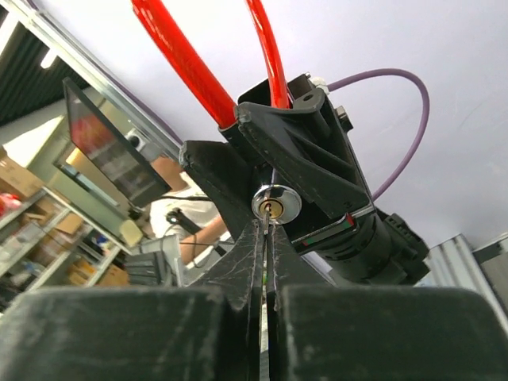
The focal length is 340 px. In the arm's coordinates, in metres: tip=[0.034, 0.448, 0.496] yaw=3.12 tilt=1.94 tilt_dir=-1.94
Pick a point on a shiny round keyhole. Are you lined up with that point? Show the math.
Shiny round keyhole: pixel (276, 204)
Going straight down, the gripper lands at: (266, 230)
Error right in the picture ≈ 0.008 m
Error up in the picture ≈ 0.013 m
Picture right, in the arm's axes = (cos(yaw), sin(yaw)) = (cos(3.12), sin(3.12)) = (-1.000, 0.022)
Picture up, in the arm's axes = (-sin(yaw), cos(yaw)) = (-0.022, -1.000)
Move = error right × picture right + error up × picture up = 0.008 × (-1.000, 0.022) + 0.013 × (-0.022, -1.000) = (-0.008, -0.013) m
Target = tip + move = (0.034, 0.448) + (-0.008, -0.013) = (0.026, 0.435) m
Distance to move = √((-0.008)² + (-0.013)²) = 0.015 m
Lined up (within 0.02 m)? 0.015 < 0.02, so yes
